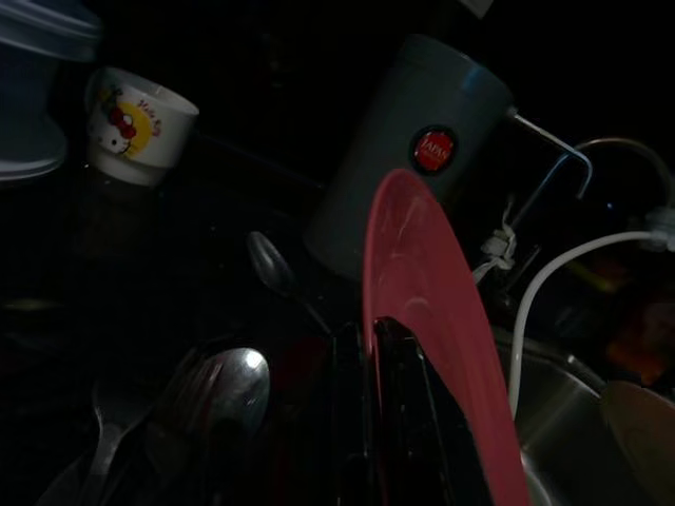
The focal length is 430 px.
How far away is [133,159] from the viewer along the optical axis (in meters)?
0.359

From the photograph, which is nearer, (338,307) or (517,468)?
(517,468)

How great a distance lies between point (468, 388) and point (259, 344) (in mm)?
127

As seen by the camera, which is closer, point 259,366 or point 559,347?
point 259,366

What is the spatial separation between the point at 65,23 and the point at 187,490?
0.866 ft

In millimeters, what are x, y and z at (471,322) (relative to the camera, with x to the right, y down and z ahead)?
(72, 38, 237)

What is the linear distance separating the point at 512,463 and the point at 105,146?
370 mm

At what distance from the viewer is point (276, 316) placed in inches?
12.24

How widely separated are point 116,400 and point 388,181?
0.456 feet

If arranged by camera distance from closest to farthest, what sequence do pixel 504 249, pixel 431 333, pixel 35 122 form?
pixel 431 333
pixel 35 122
pixel 504 249

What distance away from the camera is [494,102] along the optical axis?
40.1 cm

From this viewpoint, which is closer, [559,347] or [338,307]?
[338,307]

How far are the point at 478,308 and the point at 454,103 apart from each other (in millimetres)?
230

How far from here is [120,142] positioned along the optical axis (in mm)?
350

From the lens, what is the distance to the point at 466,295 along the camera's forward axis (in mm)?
233

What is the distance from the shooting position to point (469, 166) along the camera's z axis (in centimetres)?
44.0

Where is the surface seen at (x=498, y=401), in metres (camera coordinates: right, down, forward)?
(0.085, 0.081, 0.235)

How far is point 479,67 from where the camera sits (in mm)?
380

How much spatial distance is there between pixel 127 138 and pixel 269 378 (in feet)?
0.822

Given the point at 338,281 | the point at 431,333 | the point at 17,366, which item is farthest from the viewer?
the point at 338,281

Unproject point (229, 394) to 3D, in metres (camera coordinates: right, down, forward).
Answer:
(-0.053, 0.066, 0.199)

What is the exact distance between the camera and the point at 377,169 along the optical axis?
0.417 meters

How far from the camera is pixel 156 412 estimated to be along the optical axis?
173 mm
